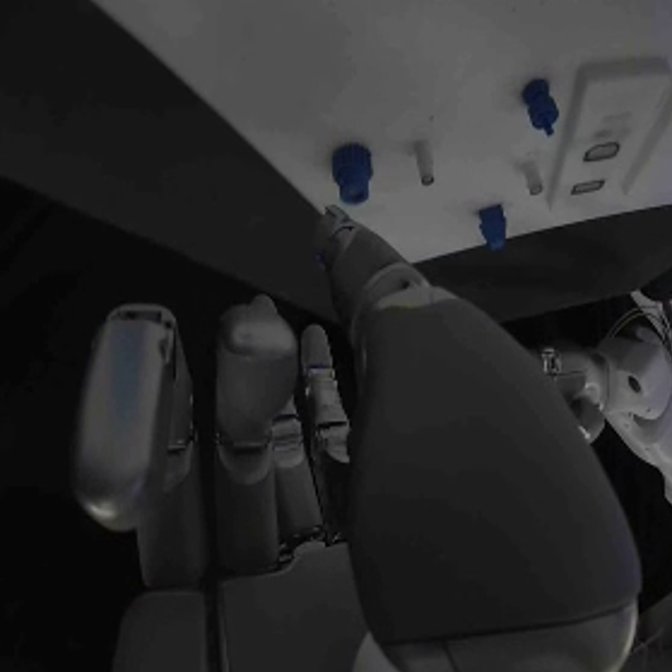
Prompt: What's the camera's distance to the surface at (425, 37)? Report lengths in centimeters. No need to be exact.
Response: About 11 centimeters.

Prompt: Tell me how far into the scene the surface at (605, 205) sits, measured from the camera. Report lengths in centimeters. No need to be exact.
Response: Approximately 21 centimeters.

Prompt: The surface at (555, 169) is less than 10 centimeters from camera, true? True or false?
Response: false

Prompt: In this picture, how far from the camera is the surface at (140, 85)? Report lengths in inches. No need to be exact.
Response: Maybe 5 inches.

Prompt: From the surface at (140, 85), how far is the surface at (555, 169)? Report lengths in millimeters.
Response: Looks like 243 millimeters.

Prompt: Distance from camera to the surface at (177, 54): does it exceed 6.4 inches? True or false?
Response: false

